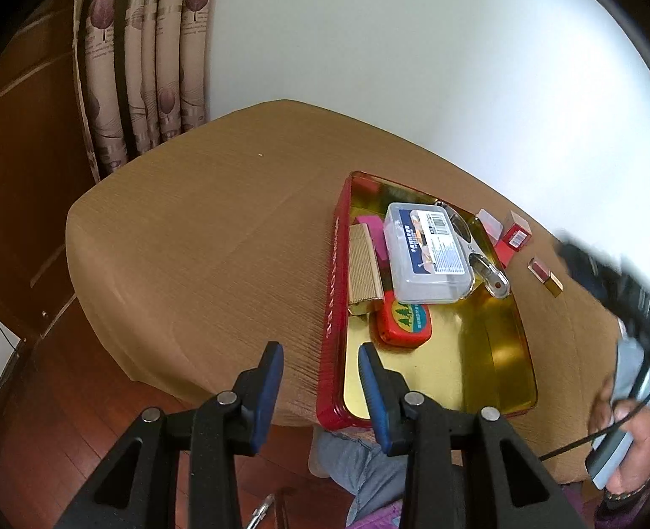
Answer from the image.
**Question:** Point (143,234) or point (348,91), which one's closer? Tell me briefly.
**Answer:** Out of point (348,91) and point (143,234), closest to the camera is point (143,234).

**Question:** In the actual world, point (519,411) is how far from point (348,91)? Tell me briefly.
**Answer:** The 3D distance between point (519,411) and point (348,91) comes to 0.685 meters.

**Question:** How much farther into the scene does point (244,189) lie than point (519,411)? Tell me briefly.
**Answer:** The extra depth of point (244,189) over point (519,411) is 0.155 meters.

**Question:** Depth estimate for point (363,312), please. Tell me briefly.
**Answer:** From the viewpoint of this photo, point (363,312) is 0.212 meters away.

